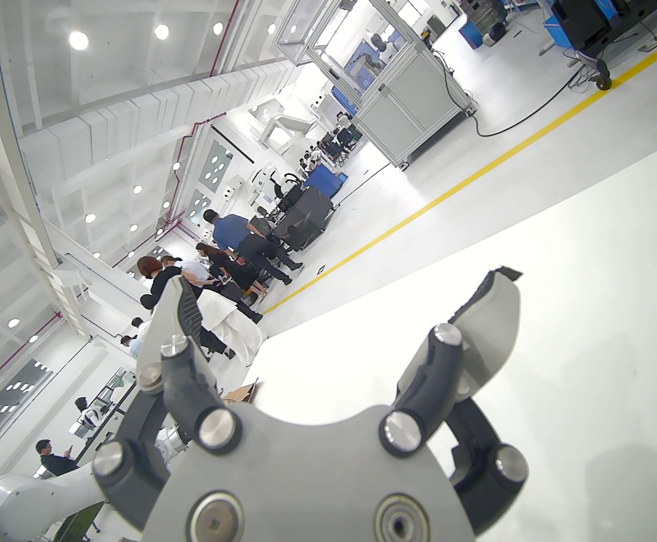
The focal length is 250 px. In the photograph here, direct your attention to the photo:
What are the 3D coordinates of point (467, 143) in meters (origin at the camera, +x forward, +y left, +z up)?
(1.976, -1.241, 0.996)

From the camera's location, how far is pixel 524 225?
32.3cm

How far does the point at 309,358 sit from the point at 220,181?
221.54 inches

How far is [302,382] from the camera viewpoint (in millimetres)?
523

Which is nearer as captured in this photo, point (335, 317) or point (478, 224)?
point (335, 317)

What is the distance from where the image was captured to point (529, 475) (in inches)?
6.77

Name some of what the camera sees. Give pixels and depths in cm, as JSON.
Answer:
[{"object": "carton", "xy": [240, 394], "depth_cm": 69.3}]

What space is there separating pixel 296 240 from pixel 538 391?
342.6cm

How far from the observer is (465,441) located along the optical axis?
0.075m

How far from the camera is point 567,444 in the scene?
0.165 m

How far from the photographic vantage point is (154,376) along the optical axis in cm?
7.9

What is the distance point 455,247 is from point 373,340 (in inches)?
44.12

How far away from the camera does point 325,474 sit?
0.049 meters

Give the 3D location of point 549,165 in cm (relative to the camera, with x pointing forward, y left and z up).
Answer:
(116.1, -118.0, 49.6)

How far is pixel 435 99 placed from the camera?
2088mm

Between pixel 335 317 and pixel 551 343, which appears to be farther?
pixel 335 317

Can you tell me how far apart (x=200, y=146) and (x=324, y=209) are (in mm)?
3569

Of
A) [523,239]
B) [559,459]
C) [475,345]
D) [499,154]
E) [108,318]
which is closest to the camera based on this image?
[475,345]
